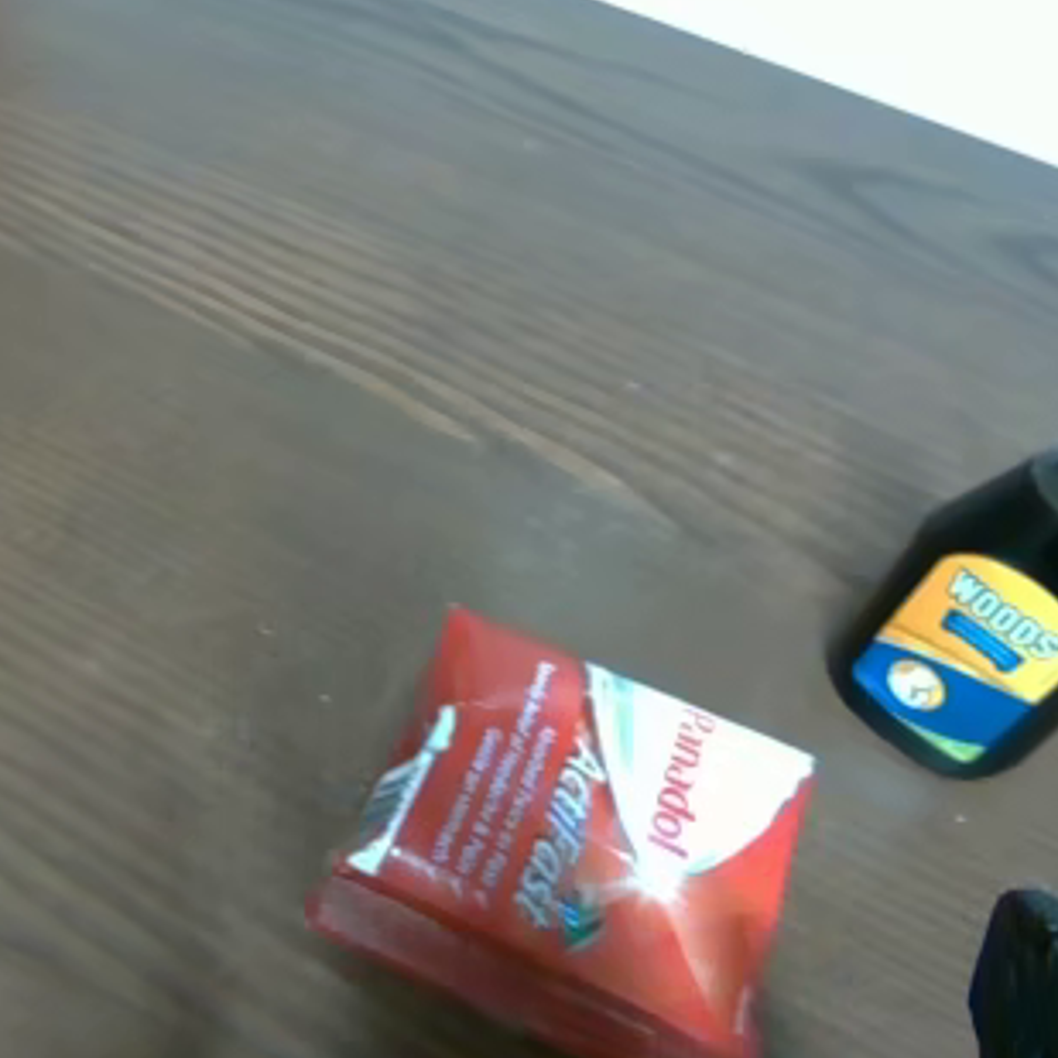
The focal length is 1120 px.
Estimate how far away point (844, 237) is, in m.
0.446
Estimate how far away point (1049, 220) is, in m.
0.487
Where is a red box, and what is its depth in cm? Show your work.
Position in the image: (556, 881)
Edge pixels: (396, 766), (768, 941)
Apparent size = √((768 - 396)² + (941 - 766)²) = 411 px
Real size ≈ 7.7 cm
Distance = focal length · real size / apparent size = 1120 · 7.7 / 411 = 21.0 cm
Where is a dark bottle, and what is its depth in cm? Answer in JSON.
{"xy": [1004, 624], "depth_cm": 24.0}
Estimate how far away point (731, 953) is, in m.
0.205
